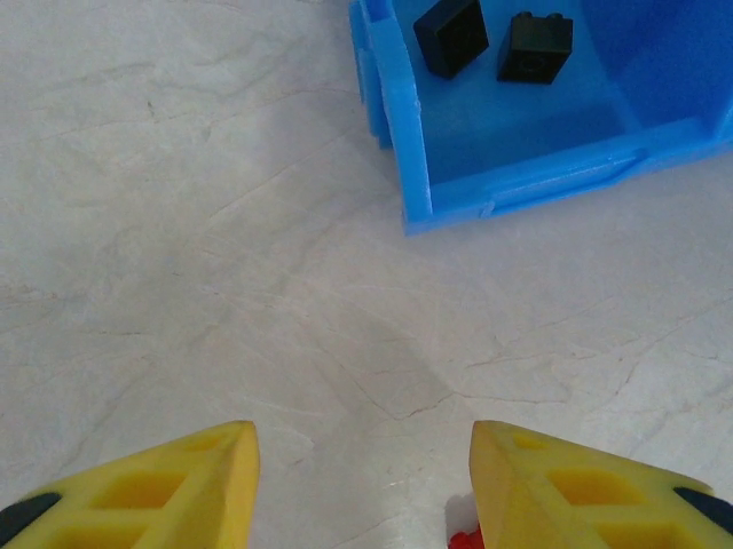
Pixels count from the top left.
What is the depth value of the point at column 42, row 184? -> 11 inches
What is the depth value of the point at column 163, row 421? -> 10 inches
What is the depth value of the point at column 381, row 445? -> 10 inches
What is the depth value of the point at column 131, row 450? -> 10 inches
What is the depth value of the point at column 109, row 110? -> 11 inches
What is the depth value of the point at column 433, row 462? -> 10 inches
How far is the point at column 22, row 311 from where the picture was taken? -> 11 inches
